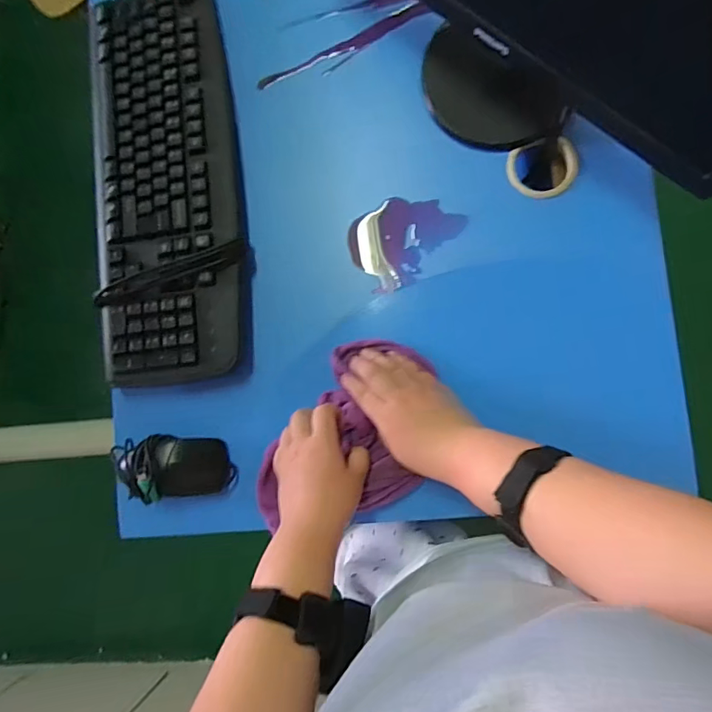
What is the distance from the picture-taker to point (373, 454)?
18.94 inches

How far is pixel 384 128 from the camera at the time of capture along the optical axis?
534 millimetres

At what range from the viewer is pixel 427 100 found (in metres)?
0.513

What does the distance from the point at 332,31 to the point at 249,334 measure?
355mm

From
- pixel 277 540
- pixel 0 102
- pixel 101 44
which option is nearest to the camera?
pixel 277 540

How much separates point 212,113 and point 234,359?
0.269m

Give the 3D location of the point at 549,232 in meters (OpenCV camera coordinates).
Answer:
(0.205, -0.130, 0.501)

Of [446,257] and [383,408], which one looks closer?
[383,408]

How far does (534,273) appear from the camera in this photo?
517 mm

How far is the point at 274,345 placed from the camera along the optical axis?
537 mm

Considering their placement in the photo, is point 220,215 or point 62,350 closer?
point 220,215

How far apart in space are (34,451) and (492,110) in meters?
1.676

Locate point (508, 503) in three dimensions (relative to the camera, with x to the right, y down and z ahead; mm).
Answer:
(114, 110, 353)

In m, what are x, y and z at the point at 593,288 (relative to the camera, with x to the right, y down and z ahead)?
(0.250, -0.070, 0.493)

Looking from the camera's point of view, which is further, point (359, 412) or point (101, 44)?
point (101, 44)

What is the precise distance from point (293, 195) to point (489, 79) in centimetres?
23.6

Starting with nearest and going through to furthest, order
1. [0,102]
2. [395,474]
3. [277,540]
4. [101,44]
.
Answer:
[277,540]
[395,474]
[101,44]
[0,102]

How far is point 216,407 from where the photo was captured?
52.3 cm

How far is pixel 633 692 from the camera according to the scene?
0.486 ft

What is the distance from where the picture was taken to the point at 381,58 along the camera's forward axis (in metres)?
0.533

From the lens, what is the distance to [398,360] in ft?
1.592

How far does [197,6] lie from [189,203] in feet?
0.754

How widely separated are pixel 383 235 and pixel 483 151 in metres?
0.136
